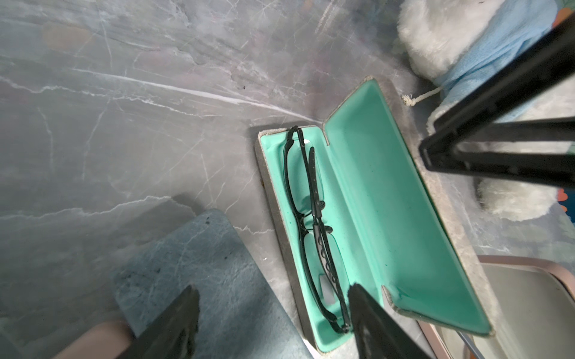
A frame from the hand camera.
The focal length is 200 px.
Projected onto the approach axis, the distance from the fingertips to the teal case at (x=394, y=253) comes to 5.0 centimeters.
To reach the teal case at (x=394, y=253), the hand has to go right.
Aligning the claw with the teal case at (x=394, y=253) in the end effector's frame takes 8.6 centimeters right and 2.8 centimeters down.
